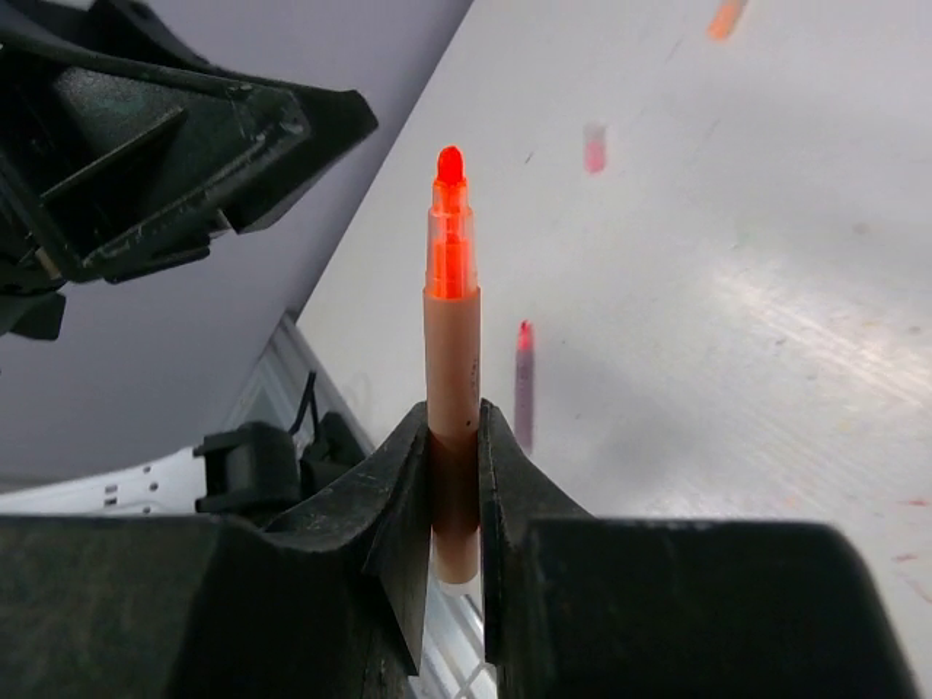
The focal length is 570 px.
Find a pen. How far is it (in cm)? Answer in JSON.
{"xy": [452, 284], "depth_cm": 10.3}
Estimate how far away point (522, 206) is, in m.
0.504
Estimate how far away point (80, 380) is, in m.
0.650
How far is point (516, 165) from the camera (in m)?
0.521
